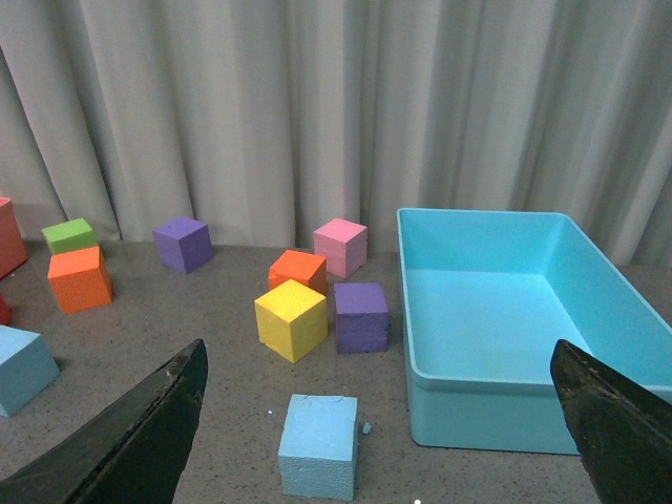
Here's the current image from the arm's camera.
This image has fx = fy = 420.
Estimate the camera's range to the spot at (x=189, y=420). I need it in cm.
8.9cm or so.

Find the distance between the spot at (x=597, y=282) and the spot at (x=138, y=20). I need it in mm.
Looks like 665mm.

